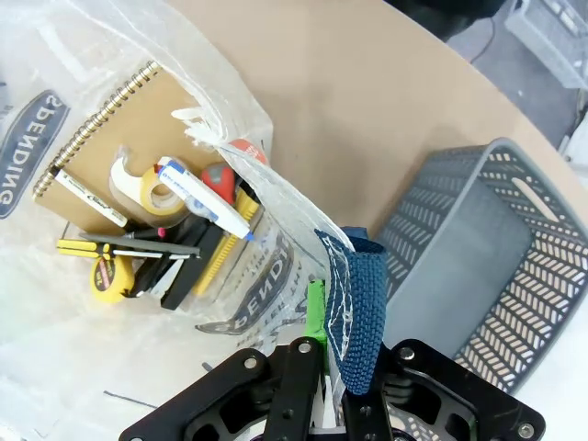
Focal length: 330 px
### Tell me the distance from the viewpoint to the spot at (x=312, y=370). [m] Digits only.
0.094

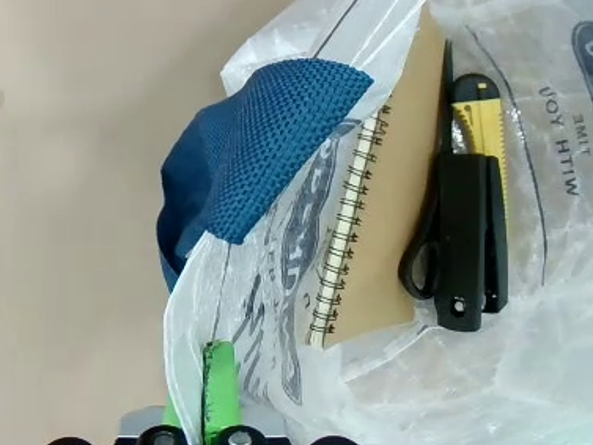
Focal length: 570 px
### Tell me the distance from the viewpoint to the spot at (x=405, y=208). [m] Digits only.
0.242

